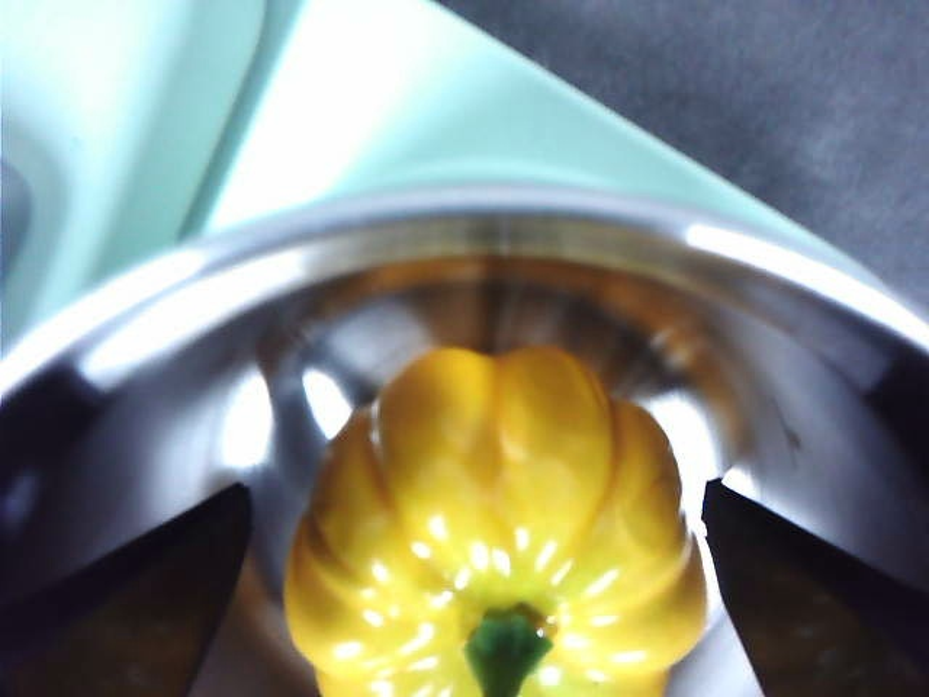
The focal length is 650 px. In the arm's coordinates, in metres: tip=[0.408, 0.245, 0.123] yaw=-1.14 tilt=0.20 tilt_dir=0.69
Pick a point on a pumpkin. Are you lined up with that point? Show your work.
Pumpkin: at (501, 545)
Where the gripper would land: (481, 503)
Error right in the picture ≈ 0.004 m
Error up in the picture ≈ 0.005 m (measured parallel to the ground, though from here the point appears below the landing spot)
Picture right, in the arm's axes = (cos(yaw), sin(yaw)) = (cos(-1.14), sin(-1.14)) = (0.418, -0.909)
Picture up, in the arm's axes = (-sin(yaw), cos(yaw)) = (0.909, 0.418)
Move = error right × picture right + error up × picture up = 0.004 × (0.418, -0.909) + 0.005 × (0.909, 0.418) = (0.006, -0.002) m
Target = tip + move = (0.408, 0.245) + (0.006, -0.002) = (0.414, 0.243) m
Distance to move = √(0.006² + (-0.002)²) = 0.006 m
Lined up (within 0.02 m)? 0.006 < 0.02, so yes
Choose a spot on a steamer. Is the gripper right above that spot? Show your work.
Steamer: at (479, 278)
Where the gripper would land: (481, 503)
Error right in the picture ≈ -0.003 m
Error up in the picture ≈ 0.039 m
Picture right, in the arm's axes = (cos(yaw), sin(yaw)) = (cos(-1.14), sin(-1.14)) = (0.418, -0.909)
Picture up, in the arm's axes = (-sin(yaw), cos(yaw)) = (0.909, 0.418)
Move = error right × picture right + error up × picture up = -0.003 × (0.418, -0.909) + 0.039 × (0.909, 0.418) = (0.034, 0.019) m
Target = tip + move = (0.408, 0.245) + (0.034, 0.019) = (0.442, 0.264) m
Distance to move = √(0.034² + 0.019²) = 0.039 m
Lined up (within 0.02 m)? 0.039 ≥ 0.02, so no
